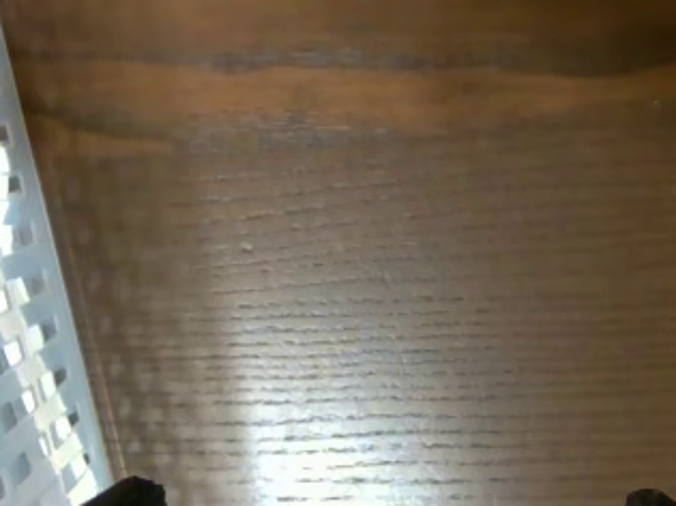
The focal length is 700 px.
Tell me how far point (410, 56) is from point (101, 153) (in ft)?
0.299

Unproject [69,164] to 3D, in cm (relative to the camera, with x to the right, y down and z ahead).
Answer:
(-7.6, -2.5, 20.6)

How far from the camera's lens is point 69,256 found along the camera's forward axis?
21.2cm

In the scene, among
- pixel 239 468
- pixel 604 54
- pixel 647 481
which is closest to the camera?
pixel 604 54

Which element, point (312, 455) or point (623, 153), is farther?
point (312, 455)

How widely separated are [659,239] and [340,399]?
10.2 centimetres

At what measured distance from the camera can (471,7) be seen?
179 mm

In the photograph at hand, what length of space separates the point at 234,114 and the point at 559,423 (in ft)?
0.419

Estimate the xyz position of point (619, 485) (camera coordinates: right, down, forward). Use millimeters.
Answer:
(84, 70, 199)

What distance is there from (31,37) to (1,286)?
0.226 feet

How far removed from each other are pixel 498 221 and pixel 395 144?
35 mm

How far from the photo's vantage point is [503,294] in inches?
7.61

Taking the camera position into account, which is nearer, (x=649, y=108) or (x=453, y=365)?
(x=649, y=108)

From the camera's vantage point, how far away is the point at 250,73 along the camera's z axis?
0.631ft

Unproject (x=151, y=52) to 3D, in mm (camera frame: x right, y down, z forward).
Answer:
(-50, -54, 195)

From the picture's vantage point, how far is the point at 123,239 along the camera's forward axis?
20.8 centimetres

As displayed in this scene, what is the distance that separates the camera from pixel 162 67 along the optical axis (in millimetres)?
196

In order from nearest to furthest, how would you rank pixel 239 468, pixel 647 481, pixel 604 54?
1. pixel 604 54
2. pixel 647 481
3. pixel 239 468

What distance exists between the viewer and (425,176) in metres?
0.190

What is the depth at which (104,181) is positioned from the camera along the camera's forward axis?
206 millimetres

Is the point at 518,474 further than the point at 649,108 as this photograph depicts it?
Yes

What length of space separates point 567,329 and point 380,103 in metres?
0.081

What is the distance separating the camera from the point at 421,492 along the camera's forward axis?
0.689ft
